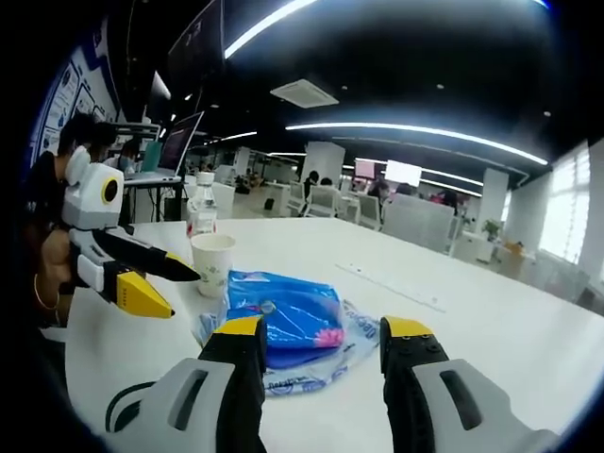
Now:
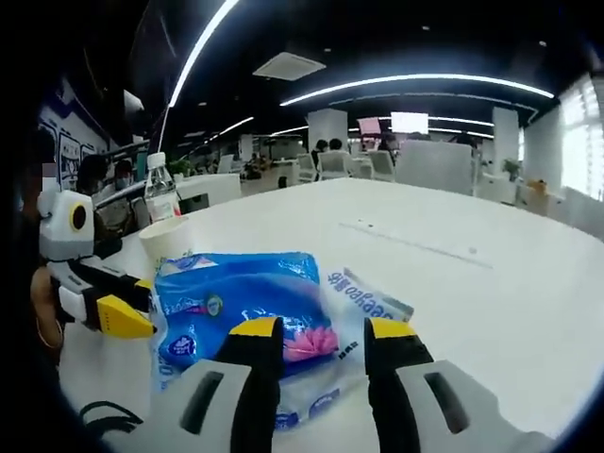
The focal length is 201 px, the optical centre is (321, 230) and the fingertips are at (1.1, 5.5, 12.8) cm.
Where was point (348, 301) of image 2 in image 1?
[348, 319]
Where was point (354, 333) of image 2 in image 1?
[353, 338]
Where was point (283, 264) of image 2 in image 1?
[319, 290]
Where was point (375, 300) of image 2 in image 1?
[366, 320]
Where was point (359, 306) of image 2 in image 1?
[356, 322]
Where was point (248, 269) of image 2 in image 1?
[293, 288]
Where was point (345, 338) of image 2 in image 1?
[347, 340]
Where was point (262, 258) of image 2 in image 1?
[305, 284]
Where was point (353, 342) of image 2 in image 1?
[352, 343]
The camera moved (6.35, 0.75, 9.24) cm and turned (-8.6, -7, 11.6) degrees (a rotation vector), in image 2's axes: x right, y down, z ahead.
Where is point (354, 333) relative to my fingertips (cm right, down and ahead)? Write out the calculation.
In image 1: (353, 338)
Lens distortion: too large to triangulate
Estimated depth ≈ 14.0 cm
Right of the camera ≈ 2.6 cm
Down from the camera ≈ 8.0 cm
From the fingertips = (right, down, depth) - fingertips = (2.6, 8.0, 14.0) - (1.1, 5.5, 12.8) = (1.5, 2.5, 1.2) cm
Between the fingers? no
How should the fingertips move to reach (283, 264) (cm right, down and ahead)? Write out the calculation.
In image 1: (319, 290)
Lens distortion: small
Without the rotation = (319, 290) rotated by (8.6, 7, -11.6) degrees = (352, 256)
Parallax in x = 352 - 283 = 69 px
Pixels from centre = 352 - 321 = 31 px
Depth = (focal length · move right - pixels from centre · move ahead) / parallax = (201 · 6.35 - 31 · 9.24) / 69 = (1276.35 - 286.44) / 69 = 989.91 / 69 = 14.3 cm
Right of the camera = (x - centre x) · depth / focal length = (283 - 321) · 14.3 / 201 = -2.7 cm
Down from the camera = (y - centre y) · depth / focal length = (264 - 230) · 14.3 / 201 = 2.4 cm
From the fingertips = (right, down, depth) - fingertips = (-2.7, 2.4, 14.3) - (1.1, 5.5, 12.8) = (-3.8, -3.1, 1.5) cm
Between the fingers? no
